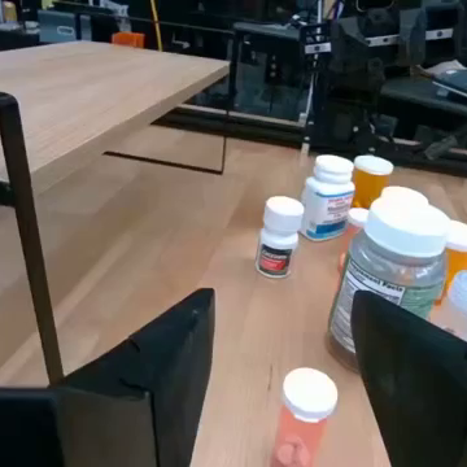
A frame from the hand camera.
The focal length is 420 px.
The estimate for the length of the small white bottle at column 328, row 187 is 8.9 centimeters.
